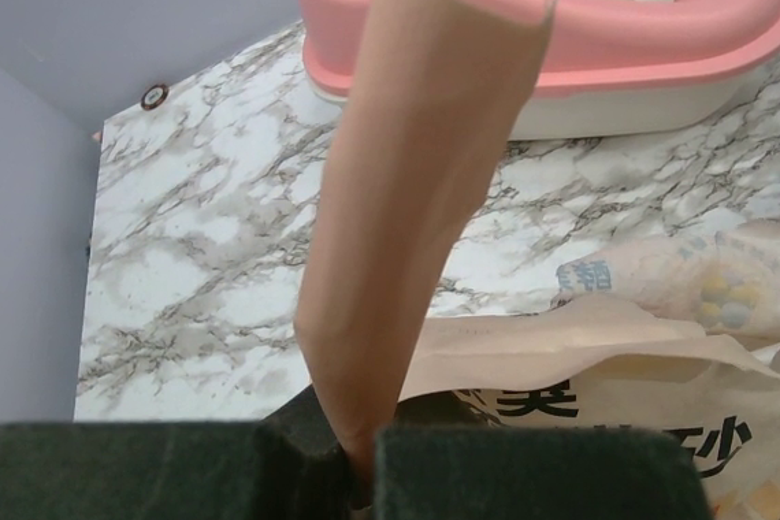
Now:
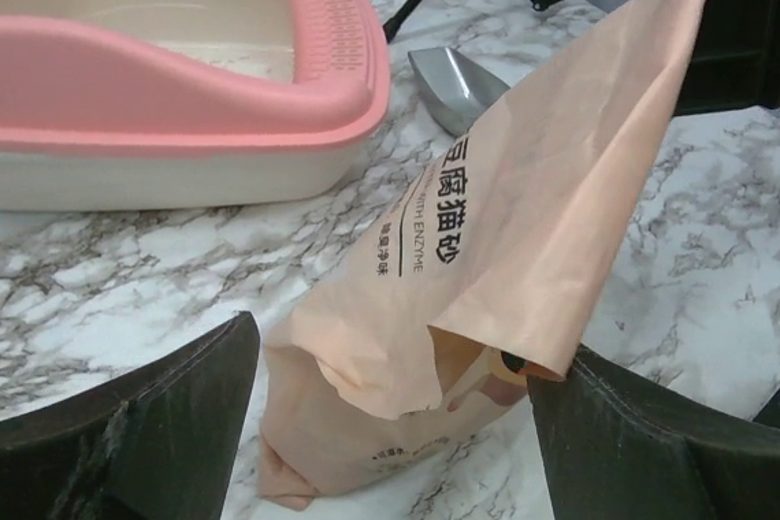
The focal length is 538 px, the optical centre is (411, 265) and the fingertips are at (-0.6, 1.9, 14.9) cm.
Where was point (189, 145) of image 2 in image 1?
[556, 85]
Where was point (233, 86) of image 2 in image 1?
[616, 19]
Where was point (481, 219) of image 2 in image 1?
out of view
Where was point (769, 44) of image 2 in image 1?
out of view
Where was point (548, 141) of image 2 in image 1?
out of view
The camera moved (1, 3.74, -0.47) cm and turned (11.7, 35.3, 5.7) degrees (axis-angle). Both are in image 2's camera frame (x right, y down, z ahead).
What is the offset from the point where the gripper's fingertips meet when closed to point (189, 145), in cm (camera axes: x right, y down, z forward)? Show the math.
Same point in image 1: (556, 85)
Lens distortion: small
With the camera's turn undone = (556, 85) rotated by (-11.7, -35.3, -5.7) degrees = (200, 203)
Shift in y = 203 - 145 = 58 px
Pixels from centre = 203 - 265 = -62 px
Depth = (focal length * move down - pixels from centre * move ahead) / shift = (538 * 3.74 - (-62) * (-0.47)) / 58 = (2012.12 - 29.14) / 58 = 1982.98 / 58 = 34.2 cm
Right of the camera = (x - centre x) * depth / focal length = (189 - 411) * 34.2 / 538 = -14.1 cm
Down from the camera = (y - centre y) * depth / focal length = (145 - 265) * 34.2 / 538 = -7.6 cm
From the fingertips = (right, down, depth) - fingertips = (-14.1, -7.6, 34.2) - (-0.6, 1.9, 14.9) = (-13.5, -9.5, 19.3) cm
Is that point where the fingertips would close? no
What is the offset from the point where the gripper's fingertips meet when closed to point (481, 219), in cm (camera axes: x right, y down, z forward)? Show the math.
Same point in image 1: out of view, so can't triangulate
Depth ≈ 15.4 cm
Right of the camera = (x - centre x) * depth / focal length = (481 - 411) * 15.4 / 538 = 2.0 cm
Down from the camera = (y - centre y) * depth / focal length = (219 - 265) * 15.4 / 538 = -1.3 cm
From the fingertips = (right, down, depth) - fingertips = (2.0, -1.3, 15.4) - (-0.6, 1.9, 14.9) = (2.6, -3.2, 0.5) cm
Is that point where the fingertips would close? no
